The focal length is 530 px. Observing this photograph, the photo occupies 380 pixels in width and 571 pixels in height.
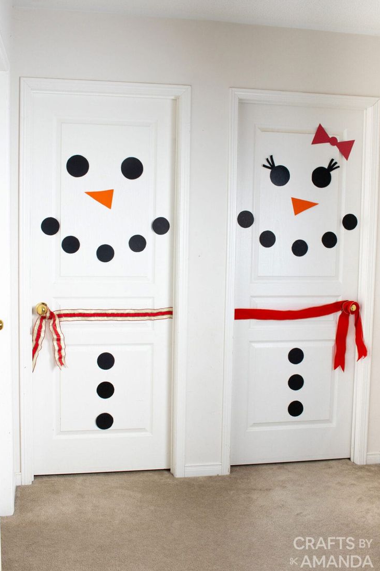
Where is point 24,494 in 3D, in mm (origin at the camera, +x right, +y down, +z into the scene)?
(-802, 1010, 2555)

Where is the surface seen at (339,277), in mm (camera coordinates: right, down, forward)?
(836, -44, 2953)

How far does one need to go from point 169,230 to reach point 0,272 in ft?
2.89

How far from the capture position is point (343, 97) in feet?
9.16

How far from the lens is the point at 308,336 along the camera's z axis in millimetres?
2959

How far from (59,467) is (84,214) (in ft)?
4.37

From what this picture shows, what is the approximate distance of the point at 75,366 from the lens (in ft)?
9.07

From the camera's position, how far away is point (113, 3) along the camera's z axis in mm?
2476

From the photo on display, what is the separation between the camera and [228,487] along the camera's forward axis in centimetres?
266

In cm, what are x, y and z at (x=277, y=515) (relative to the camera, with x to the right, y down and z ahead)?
(40, 104, 238)

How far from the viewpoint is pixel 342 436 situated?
302 cm

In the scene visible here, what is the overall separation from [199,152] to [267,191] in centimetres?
45

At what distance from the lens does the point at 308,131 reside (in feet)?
9.37

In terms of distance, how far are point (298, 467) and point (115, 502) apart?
3.41 feet

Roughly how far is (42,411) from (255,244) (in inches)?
56.4

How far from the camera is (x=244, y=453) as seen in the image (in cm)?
293

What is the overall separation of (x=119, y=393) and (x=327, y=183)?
1605 mm

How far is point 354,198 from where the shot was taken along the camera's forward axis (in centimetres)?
292
